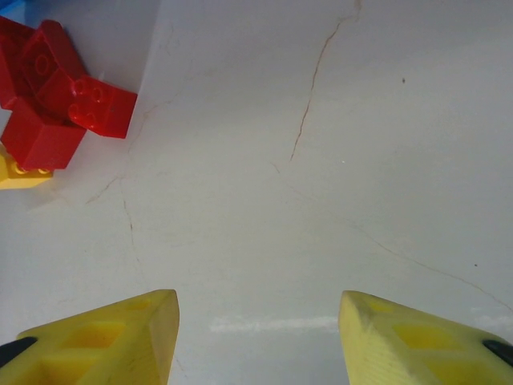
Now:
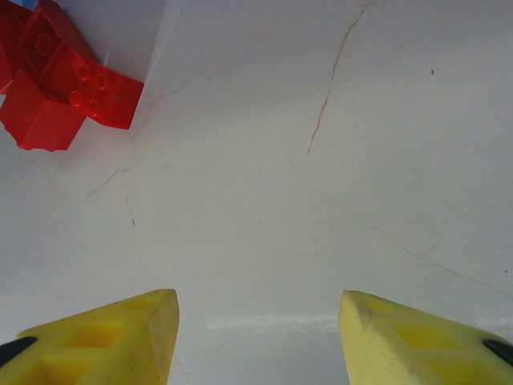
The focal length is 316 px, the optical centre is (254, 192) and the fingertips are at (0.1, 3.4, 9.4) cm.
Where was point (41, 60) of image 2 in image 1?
[40, 79]
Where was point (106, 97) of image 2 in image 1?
[102, 109]
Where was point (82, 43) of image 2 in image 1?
[78, 60]
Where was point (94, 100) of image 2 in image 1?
[91, 112]
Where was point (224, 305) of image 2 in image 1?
[220, 305]
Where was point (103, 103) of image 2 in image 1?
[100, 114]
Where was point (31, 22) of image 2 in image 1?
[32, 43]
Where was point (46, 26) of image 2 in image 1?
[45, 48]
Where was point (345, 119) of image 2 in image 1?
[326, 125]
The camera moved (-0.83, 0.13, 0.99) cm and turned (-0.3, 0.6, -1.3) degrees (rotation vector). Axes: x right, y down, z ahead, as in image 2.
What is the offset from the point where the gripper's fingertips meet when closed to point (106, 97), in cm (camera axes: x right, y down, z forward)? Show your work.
Match in image 1: (102, 109)
Lens distortion: small
With the camera's turn undone = (102, 109) rotated by (0.3, -0.6, 1.3) degrees = (100, 103)
Parallax in x = 100 - 106 = -6 px, too small to triangulate
Depth by eye ~ 18.1 cm
Right of the camera = (x - centre x) * depth / focal length = (106 - 254) * 18.1 / 316 = -8.5 cm
Down from the camera = (y - centre y) * depth / focal length = (97 - 192) * 18.1 / 316 = -5.4 cm
From the fingertips = (right, down, depth) - fingertips = (-8.5, -5.4, 18.1) - (0.1, 3.4, 9.4) = (-8.6, -8.8, 8.7) cm
Would the fingertips close on that exact spot? no
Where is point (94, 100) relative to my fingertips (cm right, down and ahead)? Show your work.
Match in image 1: (91, 112)
Lens distortion: small
With the camera's turn undone = (91, 112) rotated by (0.3, -0.6, 1.3) degrees = (88, 106)
Parallax in x = 88 - 94 = -6 px, too small to triangulate
Depth by eye ~ 18.2 cm
Right of the camera = (x - centre x) * depth / focal length = (94 - 254) * 18.2 / 316 = -9.2 cm
Down from the camera = (y - centre y) * depth / focal length = (100 - 192) * 18.2 / 316 = -5.3 cm
From the fingertips = (right, down, depth) - fingertips = (-9.2, -5.3, 18.2) - (0.1, 3.4, 9.4) = (-9.3, -8.7, 8.8) cm
Would the fingertips close on that exact spot? no
